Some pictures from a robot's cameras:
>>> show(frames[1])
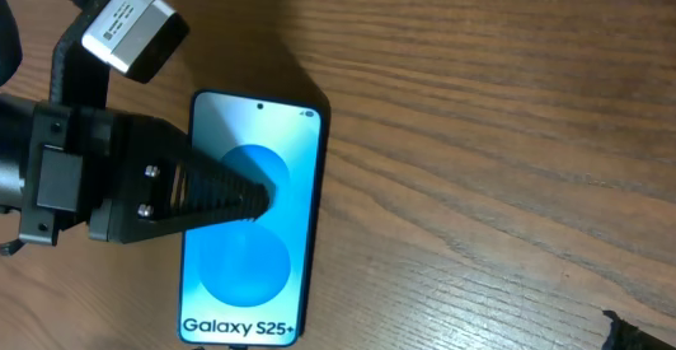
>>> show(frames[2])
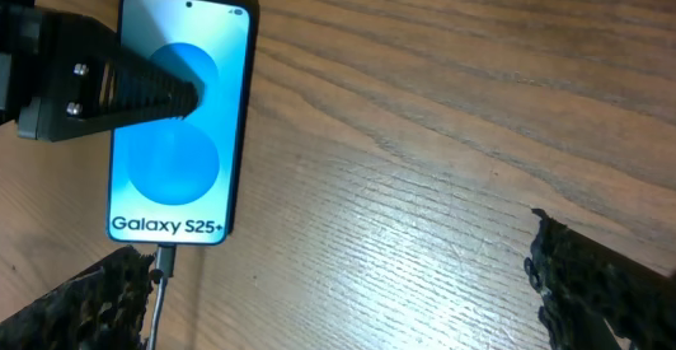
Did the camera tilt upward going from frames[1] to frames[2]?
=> No.
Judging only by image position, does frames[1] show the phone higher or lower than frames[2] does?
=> Lower.
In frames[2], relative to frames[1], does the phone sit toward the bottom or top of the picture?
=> Top.
